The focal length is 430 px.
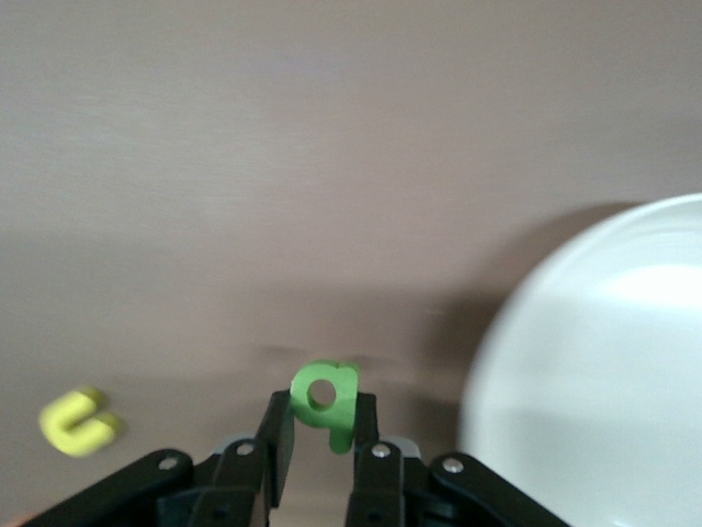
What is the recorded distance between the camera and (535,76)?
7.23 inches

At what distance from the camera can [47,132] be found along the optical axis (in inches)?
6.98

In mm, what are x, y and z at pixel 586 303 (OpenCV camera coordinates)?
(104, 17, 188)

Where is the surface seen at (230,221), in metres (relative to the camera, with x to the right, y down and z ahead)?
(-0.053, -0.019, 0.183)

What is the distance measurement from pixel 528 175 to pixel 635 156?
5.0 centimetres

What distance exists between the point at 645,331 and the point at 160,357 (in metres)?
0.218

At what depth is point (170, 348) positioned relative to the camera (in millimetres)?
186

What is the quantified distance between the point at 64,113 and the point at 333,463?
192mm

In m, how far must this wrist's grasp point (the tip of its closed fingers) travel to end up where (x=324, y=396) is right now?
0.023

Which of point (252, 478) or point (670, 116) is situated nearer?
point (252, 478)

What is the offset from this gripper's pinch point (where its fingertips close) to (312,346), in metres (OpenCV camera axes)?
(-0.008, -0.024, 0.025)

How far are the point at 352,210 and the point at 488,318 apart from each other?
78 millimetres

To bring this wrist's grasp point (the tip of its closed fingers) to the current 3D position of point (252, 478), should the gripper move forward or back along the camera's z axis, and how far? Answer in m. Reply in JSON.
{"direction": "back", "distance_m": 0.057}

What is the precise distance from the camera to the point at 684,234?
0.183 m

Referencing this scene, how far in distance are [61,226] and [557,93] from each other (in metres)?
0.223

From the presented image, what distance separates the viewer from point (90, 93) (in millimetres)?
177

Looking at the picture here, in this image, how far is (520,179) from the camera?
18.7 centimetres

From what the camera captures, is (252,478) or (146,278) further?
(146,278)

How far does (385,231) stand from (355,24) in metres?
0.088

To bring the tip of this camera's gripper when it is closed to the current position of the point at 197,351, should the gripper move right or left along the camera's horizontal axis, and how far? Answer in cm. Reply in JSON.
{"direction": "left", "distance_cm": 5.8}

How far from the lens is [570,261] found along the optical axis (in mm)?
177

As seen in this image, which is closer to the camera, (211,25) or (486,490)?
(486,490)

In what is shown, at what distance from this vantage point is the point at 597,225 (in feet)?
0.623

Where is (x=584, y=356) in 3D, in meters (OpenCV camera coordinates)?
(0.104, 0.041, 0.190)

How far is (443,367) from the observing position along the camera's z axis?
0.628 ft
